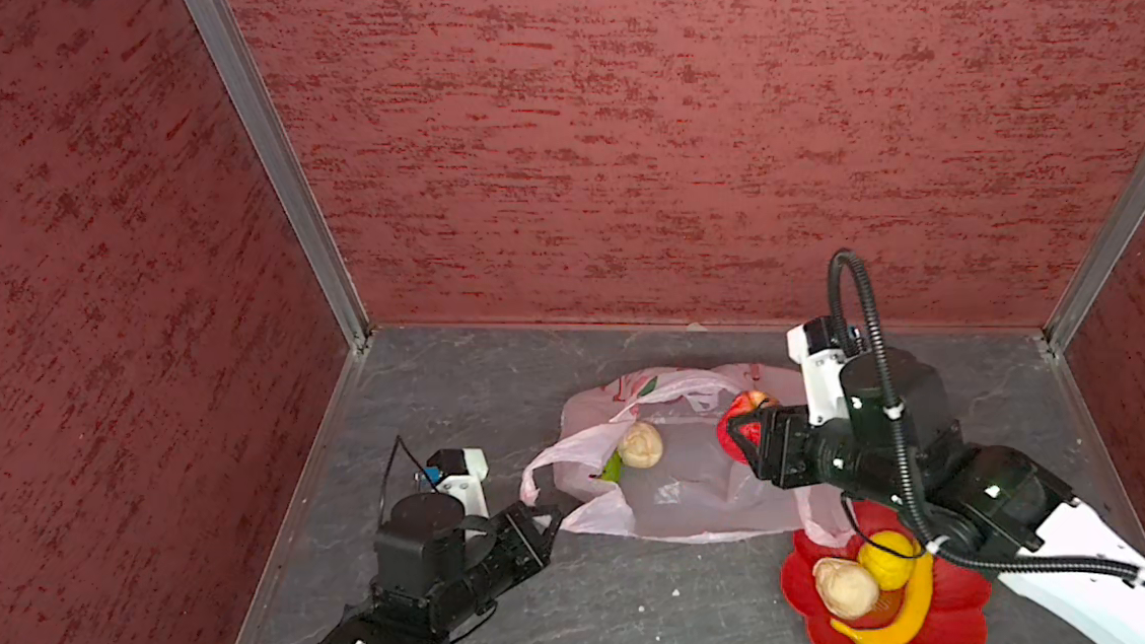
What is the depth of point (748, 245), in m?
1.126
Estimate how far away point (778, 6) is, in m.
0.858
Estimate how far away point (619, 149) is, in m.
1.003
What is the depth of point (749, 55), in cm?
90.1
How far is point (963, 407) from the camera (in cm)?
114.6
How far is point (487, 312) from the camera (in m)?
1.253
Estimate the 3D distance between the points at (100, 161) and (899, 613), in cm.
99.1
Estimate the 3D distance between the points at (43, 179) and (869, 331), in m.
0.723
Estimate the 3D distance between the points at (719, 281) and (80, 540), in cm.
86.4
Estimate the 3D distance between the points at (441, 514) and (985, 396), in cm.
88.5
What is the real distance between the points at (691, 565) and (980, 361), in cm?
60.4
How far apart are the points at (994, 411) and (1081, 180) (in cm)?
35.7
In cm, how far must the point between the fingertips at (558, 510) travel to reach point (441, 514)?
20.2
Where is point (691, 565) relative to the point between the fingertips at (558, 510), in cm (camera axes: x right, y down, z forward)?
14.4, 10.0, 18.6
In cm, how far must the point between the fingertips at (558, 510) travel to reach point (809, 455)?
29.2
